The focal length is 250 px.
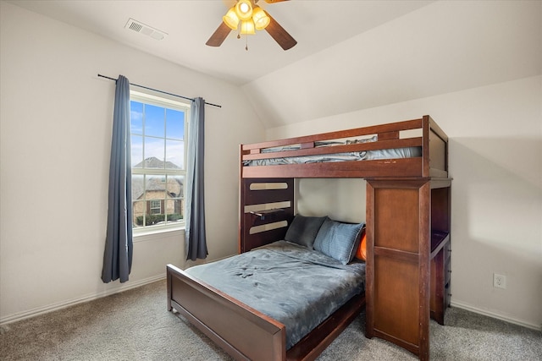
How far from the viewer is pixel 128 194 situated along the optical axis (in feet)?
8.55

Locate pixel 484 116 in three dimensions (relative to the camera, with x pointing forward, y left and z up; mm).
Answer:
(2271, -1972, 594)

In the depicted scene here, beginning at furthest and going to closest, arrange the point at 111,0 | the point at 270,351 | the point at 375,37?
the point at 375,37 > the point at 111,0 > the point at 270,351

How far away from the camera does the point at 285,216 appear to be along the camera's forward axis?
11.8 feet

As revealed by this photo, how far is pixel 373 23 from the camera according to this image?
2.25m

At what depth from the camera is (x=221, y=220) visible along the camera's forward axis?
11.7 feet

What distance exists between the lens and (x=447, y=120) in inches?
97.1

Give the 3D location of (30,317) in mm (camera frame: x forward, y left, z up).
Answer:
(2139, 2085, -1191)

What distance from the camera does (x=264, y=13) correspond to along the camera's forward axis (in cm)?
173

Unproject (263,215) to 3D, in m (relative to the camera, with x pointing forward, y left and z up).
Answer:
(3.05, 0.09, -0.43)

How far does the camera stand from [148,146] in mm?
3020

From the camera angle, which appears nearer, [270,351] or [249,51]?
[270,351]

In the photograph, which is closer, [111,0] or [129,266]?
[111,0]

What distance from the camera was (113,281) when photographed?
2602 mm

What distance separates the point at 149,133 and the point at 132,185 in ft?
2.22

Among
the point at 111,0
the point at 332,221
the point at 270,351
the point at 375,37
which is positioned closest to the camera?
the point at 270,351

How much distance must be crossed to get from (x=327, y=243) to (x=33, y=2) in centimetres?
347

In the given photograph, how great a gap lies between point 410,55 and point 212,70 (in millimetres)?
2307

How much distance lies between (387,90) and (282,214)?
2028mm

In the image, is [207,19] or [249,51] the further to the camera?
[249,51]

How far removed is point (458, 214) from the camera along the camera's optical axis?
2.40 metres

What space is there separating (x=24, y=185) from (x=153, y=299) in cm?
154

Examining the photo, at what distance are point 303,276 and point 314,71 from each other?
2.34 m
